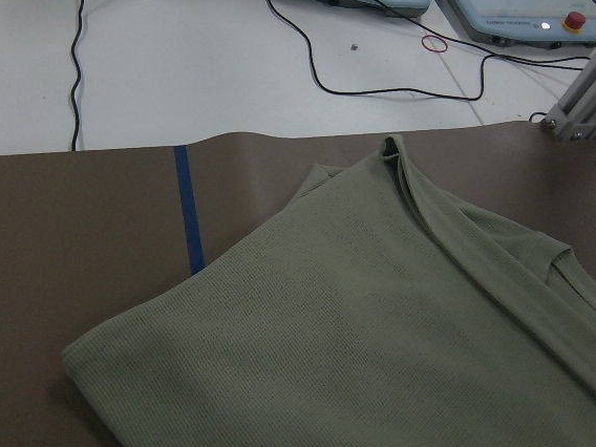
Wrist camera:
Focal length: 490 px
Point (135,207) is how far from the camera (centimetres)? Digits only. 36.4
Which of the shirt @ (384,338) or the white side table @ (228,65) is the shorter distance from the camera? shirt
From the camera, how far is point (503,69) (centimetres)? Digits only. 74.1
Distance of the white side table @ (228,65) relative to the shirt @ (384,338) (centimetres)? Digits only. 44.3
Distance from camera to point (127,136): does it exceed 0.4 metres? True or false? true
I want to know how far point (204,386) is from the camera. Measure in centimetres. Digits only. 29.6
